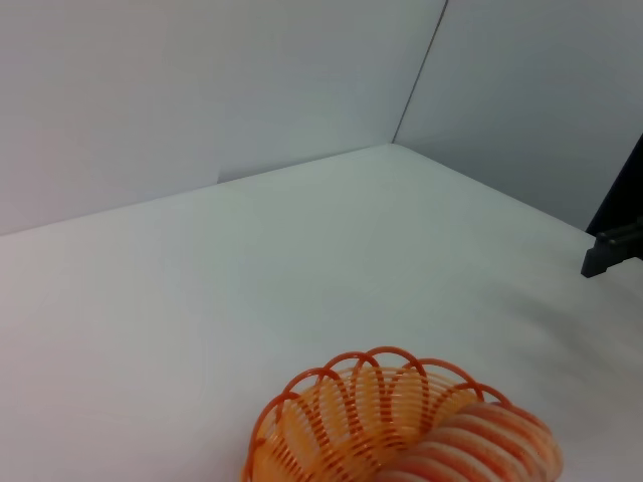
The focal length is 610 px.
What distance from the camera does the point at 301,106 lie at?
25.18 inches

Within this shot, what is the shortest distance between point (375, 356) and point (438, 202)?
0.340m

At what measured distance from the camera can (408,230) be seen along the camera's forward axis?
62.9cm

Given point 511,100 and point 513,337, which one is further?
point 511,100

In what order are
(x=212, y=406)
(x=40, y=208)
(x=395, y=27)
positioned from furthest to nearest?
(x=395, y=27)
(x=40, y=208)
(x=212, y=406)

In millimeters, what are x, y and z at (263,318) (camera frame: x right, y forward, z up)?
(-36, 429, -53)

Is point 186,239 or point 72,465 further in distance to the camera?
point 186,239

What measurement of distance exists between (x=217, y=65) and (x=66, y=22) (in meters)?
0.145

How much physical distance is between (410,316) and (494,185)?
461 mm

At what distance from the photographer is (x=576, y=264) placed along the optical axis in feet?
2.208

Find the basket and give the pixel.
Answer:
[374,423]

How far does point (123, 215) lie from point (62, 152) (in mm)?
84

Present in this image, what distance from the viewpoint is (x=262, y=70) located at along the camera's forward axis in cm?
55.6

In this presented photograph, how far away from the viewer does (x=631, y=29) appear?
0.737 metres

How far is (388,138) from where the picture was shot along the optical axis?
867mm

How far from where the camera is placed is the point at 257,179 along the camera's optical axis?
0.634 meters

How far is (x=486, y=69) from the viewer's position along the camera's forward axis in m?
0.840

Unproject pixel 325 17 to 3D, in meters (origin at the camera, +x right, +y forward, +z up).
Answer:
(0.010, 0.590, 0.217)
